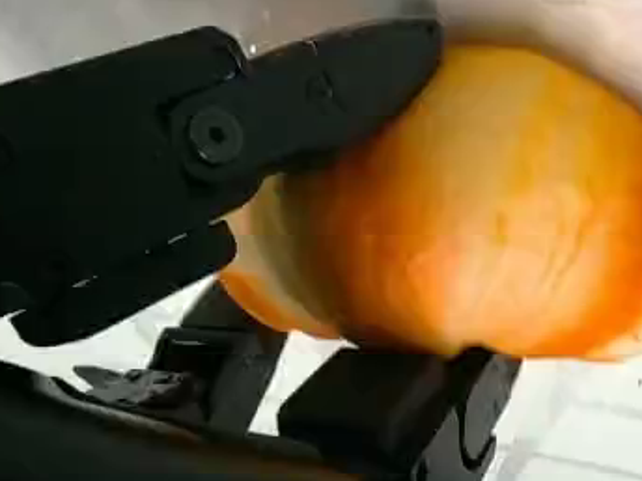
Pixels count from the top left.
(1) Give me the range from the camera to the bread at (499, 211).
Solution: 10.6 centimeters
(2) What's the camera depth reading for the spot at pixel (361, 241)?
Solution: 11.3 centimeters
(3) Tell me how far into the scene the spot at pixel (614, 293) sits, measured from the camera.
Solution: 12.0 centimeters
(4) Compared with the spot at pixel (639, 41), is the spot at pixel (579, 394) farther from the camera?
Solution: yes
